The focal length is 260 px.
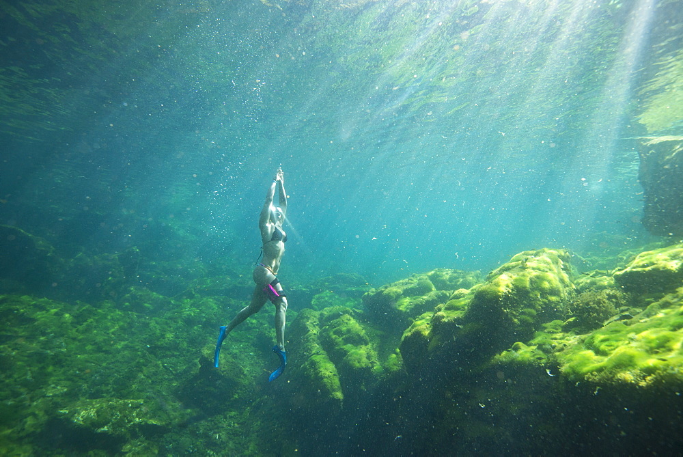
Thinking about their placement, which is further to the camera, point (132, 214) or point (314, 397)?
point (132, 214)

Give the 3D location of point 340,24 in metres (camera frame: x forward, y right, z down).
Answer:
(10.93, -0.04, -8.73)

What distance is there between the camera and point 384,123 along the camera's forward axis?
67.6 feet

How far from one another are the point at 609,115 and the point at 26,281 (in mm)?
36400

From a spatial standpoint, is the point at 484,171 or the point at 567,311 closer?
the point at 567,311

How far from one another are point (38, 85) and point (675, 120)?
4218 cm

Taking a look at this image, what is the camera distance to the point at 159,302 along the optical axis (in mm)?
14250

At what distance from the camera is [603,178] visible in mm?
39344

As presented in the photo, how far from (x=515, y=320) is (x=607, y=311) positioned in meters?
1.32

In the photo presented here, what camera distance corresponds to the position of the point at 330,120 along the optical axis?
66.4ft

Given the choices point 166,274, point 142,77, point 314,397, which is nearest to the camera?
point 314,397

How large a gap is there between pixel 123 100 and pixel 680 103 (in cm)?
3537

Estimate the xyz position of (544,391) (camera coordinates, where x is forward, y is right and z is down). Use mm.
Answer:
(3311, 2622, 2114)

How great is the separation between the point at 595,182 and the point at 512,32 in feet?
154

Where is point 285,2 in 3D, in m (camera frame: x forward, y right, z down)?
(9.90, -2.18, -8.75)

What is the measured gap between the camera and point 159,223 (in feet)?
111

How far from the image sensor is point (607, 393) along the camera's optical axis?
2482 mm

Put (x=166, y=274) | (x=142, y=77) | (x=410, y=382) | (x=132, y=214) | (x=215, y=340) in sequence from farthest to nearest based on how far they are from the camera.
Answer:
(x=132, y=214), (x=166, y=274), (x=142, y=77), (x=215, y=340), (x=410, y=382)

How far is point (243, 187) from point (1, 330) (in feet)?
148

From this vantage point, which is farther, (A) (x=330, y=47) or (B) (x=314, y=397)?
(A) (x=330, y=47)

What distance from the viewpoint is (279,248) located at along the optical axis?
5.85m

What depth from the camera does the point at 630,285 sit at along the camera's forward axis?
4.84 m

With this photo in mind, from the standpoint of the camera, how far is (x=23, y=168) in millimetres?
38656
